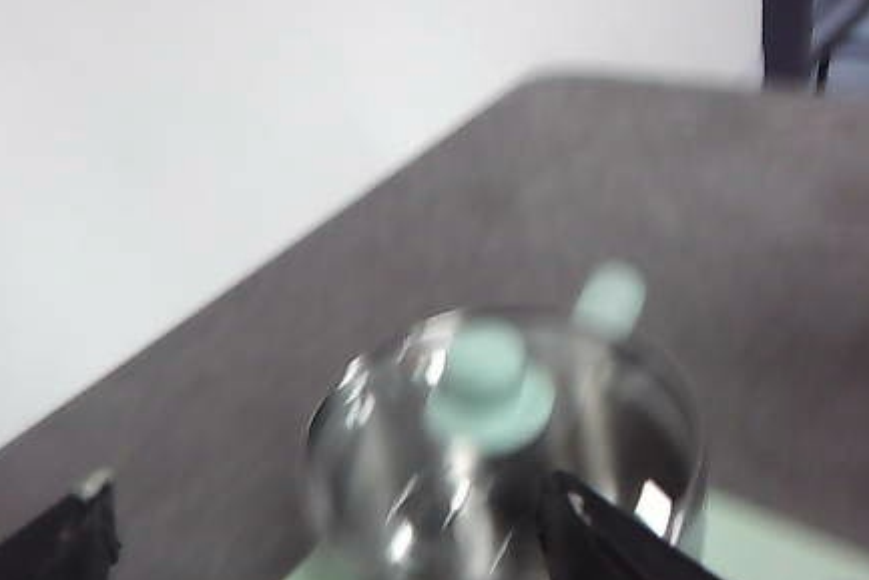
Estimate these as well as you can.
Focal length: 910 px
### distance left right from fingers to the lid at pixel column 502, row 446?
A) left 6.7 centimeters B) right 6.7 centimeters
B

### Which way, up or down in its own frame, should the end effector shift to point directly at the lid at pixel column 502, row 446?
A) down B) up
A

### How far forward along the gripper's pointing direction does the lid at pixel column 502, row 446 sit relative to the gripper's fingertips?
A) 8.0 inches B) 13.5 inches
A

